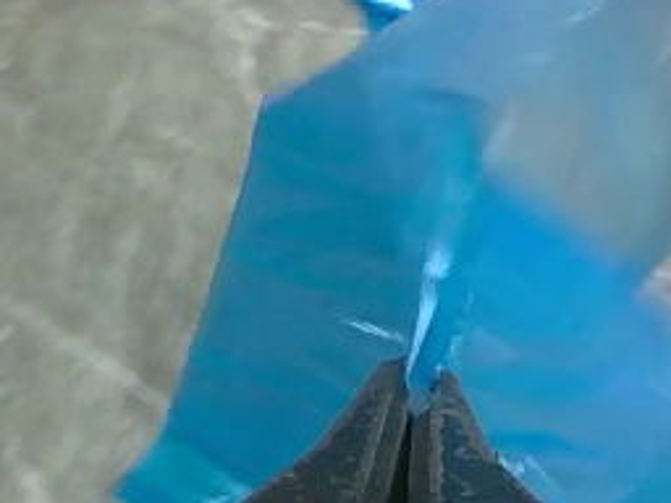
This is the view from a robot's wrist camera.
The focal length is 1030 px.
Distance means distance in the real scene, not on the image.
Straight-line distance, point (148, 11) to point (457, 485): 503 millimetres.
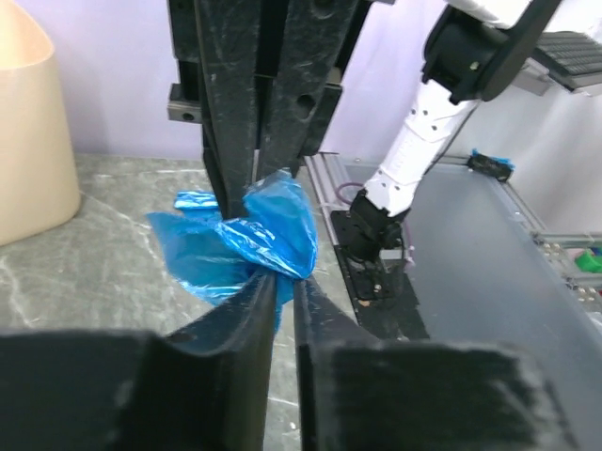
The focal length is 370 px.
Straight-line distance, point (187, 110) to point (112, 175): 568 millimetres.
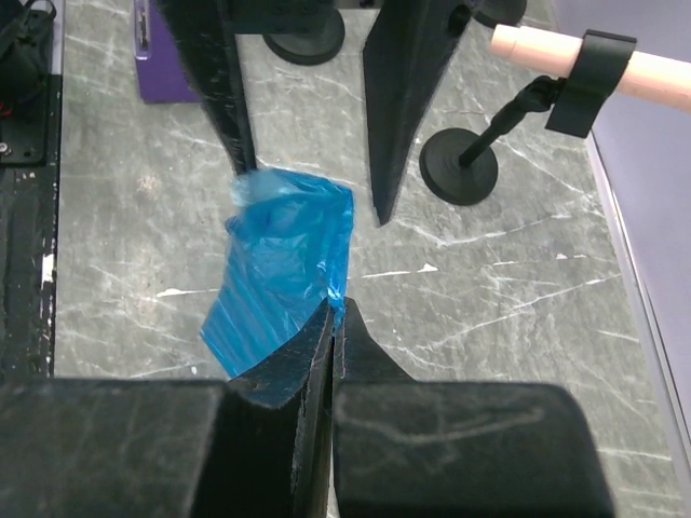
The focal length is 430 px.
Straight-line distance, point (568, 301) to point (180, 119): 551 millimetres.
